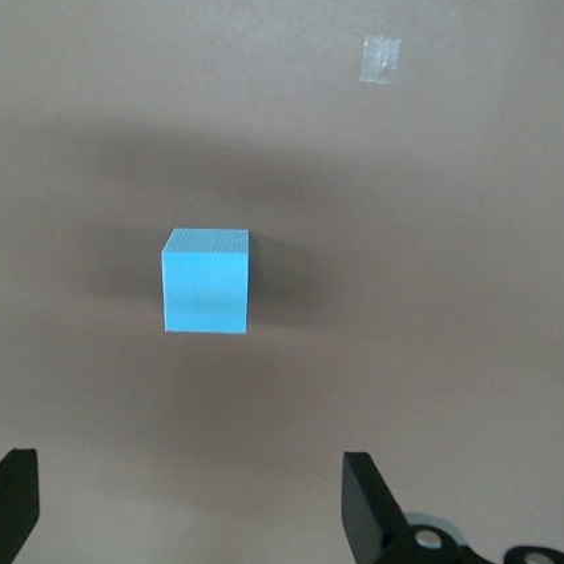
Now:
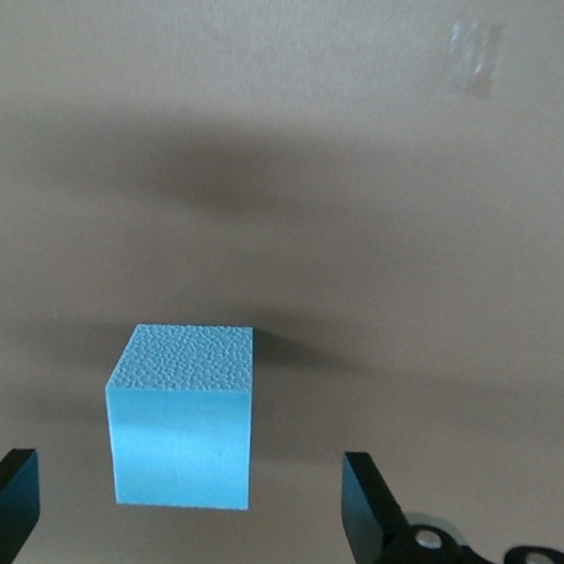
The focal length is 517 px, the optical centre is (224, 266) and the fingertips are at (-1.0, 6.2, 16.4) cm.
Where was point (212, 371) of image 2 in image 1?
[224, 246]
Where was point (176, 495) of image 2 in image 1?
[202, 322]
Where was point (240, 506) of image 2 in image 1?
[241, 330]
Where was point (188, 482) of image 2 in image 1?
[209, 312]
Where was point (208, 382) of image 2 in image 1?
[222, 250]
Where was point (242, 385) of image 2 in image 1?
[242, 251]
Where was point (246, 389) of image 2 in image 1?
[244, 253]
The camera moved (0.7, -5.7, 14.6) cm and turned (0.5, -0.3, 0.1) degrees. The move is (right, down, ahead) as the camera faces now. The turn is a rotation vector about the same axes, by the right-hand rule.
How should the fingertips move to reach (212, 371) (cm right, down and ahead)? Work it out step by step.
In image 1: (224, 246)
Lens distortion: small
Without the rotation = (224, 246) rotated by (-0.5, 0.3, -0.1) degrees = (227, 251)
Shift in y = 251 - 371 = -120 px
Pixels from centre = 251 - 266 = -15 px
Depth = (focal length · move down - pixels from centre · move ahead) / shift = (517 · (-5.7) - (-15) · 14.6) / (-120) = (-2946.9 - (-219)) / (-120) = -2727.9 / (-120) = 22.7 cm
Right of the camera = (x - centre x) · depth / focal length = (212 - 224) · 22.7 / 517 = -0.5 cm
Down from the camera = (y - centre y) · depth / focal length = (371 - 266) · 22.7 / 517 = 4.6 cm
Offset = (right, down, depth) - fingertips = (-0.5, 4.6, 22.7) - (-1.0, 6.2, 16.4) = (0.5, -1.6, 6.3) cm
Would closing now pinch that exact spot? no
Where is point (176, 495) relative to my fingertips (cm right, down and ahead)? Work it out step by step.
In image 1: (202, 322)
Lens distortion: small
Without the rotation = (202, 322) rotated by (-0.5, 0.3, -0.1) degrees = (205, 327)
Shift in y = 327 - 495 = -168 px
Pixels from centre = 327 - 266 = 61 px
Depth = (focal length · move down - pixels from centre · move ahead) / shift = (517 · (-5.7) - 61 · 14.6) / (-168) = (-2946.9 - 890.6) / (-168) = -3837.5 / (-168) = 22.8 cm
Right of the camera = (x - centre x) · depth / focal length = (176 - 224) · 22.8 / 517 = -2.1 cm
Down from the camera = (y - centre y) · depth / focal length = (495 - 266) · 22.8 / 517 = 10.1 cm
Offset = (right, down, depth) - fingertips = (-2.1, 10.1, 22.8) - (-1.0, 6.2, 16.4) = (-1.1, 3.9, 6.4) cm
Would closing now pinch that exact spot? no
